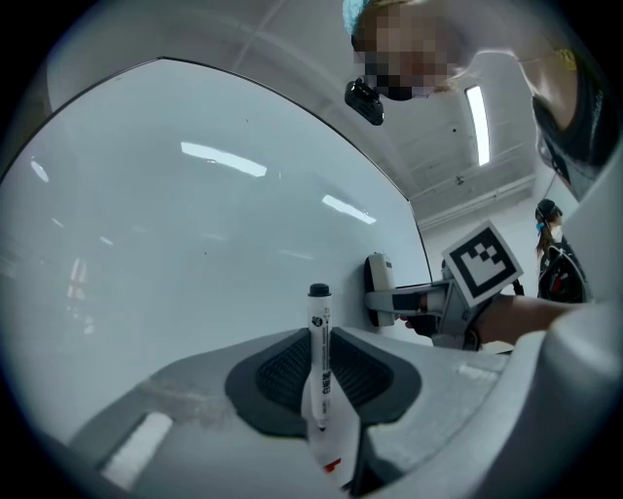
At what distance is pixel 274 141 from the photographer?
0.713 ft

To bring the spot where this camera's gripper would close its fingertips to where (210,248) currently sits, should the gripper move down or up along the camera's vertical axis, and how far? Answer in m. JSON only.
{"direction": "up", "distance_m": 0.057}

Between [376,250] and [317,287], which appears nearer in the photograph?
[317,287]

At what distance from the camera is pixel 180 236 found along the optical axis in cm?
11.0

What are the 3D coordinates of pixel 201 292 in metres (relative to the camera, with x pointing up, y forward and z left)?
(-0.038, 0.111, 0.100)

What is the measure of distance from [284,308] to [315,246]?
96 millimetres

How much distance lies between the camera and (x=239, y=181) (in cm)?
16.3

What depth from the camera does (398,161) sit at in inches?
74.68

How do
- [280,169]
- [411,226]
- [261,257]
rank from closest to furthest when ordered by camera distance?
[261,257] → [280,169] → [411,226]

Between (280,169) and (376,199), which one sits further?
(376,199)

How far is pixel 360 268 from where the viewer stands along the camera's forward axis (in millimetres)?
259

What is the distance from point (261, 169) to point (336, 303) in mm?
221

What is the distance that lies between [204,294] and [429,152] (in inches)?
114.62

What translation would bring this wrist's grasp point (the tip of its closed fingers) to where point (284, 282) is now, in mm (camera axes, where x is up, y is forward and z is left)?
(18, 55, 41)

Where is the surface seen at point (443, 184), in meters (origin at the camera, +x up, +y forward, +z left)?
(1.245, 2.069, -2.425)

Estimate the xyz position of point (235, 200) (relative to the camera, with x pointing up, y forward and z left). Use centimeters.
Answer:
(5.9, 15.4, 9.1)

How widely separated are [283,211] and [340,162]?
248 millimetres

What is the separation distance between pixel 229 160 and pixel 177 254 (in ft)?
0.443

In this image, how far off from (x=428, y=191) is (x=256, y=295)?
3.327 m

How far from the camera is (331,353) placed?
96 millimetres

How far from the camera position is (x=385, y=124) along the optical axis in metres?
1.456

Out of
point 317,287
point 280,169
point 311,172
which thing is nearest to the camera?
point 317,287

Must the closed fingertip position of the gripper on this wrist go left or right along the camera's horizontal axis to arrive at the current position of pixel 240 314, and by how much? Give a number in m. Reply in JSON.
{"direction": "left", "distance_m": 0.078}

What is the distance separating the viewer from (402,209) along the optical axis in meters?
0.553

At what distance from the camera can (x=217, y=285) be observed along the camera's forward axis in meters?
0.122

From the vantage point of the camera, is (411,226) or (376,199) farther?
(411,226)

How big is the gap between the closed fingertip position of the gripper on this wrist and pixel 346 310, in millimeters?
114
